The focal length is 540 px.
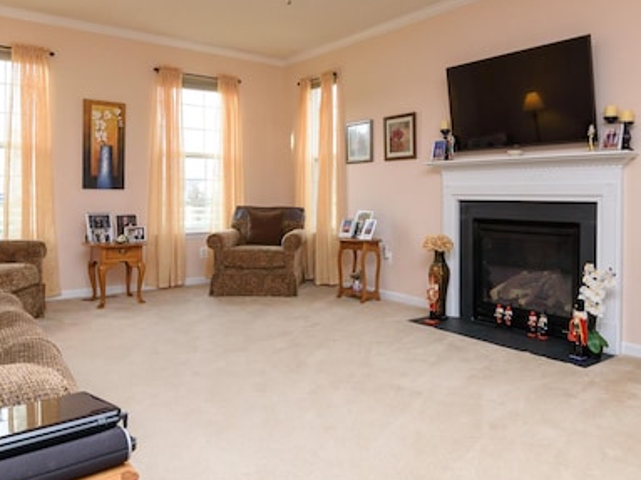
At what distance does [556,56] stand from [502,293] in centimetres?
184

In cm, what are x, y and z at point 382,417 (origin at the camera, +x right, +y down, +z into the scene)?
(30, 83, 255)

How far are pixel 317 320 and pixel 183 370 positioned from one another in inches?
55.5

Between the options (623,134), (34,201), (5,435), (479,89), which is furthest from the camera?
(34,201)

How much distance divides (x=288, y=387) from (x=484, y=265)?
2.15m

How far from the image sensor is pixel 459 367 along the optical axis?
127 inches

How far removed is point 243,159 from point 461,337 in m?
3.62

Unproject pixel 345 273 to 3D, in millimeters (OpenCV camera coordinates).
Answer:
(287, 359, 5853)

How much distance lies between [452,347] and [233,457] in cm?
190

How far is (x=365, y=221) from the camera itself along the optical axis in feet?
17.3

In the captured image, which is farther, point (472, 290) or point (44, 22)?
point (44, 22)

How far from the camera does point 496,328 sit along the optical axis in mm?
4061

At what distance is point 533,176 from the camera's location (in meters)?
3.87

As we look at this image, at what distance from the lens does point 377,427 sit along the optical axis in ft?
8.00

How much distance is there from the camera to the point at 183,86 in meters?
6.00

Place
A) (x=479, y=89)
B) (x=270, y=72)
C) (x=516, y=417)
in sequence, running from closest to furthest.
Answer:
(x=516, y=417) < (x=479, y=89) < (x=270, y=72)

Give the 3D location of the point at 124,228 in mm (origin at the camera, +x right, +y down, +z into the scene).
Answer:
(-1939, -125, 5529)

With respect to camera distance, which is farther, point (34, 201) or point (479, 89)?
point (34, 201)

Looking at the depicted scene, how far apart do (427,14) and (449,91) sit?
32.4 inches

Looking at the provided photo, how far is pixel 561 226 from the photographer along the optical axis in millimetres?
3767

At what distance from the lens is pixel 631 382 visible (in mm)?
2907

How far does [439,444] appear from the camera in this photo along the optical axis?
2264 mm

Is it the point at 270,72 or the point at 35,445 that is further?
the point at 270,72
